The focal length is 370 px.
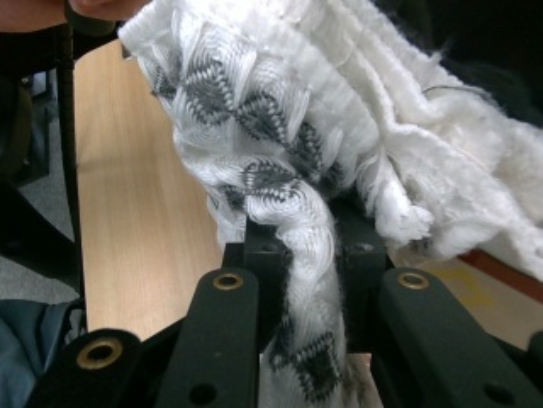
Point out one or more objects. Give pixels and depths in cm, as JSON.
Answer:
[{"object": "white patterned cloth", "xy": [292, 128], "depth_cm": 8.0}]

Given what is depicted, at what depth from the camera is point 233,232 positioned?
10.3 cm

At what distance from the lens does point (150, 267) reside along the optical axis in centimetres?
28.7

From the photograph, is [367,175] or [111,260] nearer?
[367,175]

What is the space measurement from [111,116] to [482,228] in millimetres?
354

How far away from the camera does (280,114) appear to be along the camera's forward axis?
0.079m

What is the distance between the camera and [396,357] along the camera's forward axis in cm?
6.5

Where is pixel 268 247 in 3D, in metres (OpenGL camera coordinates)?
(-0.001, -0.009, -0.081)

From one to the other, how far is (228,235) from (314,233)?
0.121 ft

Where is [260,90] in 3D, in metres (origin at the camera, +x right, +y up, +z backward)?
(-0.002, 0.023, -0.077)

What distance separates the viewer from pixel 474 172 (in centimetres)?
8.6

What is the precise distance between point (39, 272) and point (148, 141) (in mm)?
217

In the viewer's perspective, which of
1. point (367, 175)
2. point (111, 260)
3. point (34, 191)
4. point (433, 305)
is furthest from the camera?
point (34, 191)

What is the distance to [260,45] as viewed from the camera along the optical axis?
75mm

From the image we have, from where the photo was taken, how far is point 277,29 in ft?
0.246

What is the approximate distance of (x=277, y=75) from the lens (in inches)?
2.99

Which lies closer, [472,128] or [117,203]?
[472,128]

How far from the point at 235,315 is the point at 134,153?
303 mm
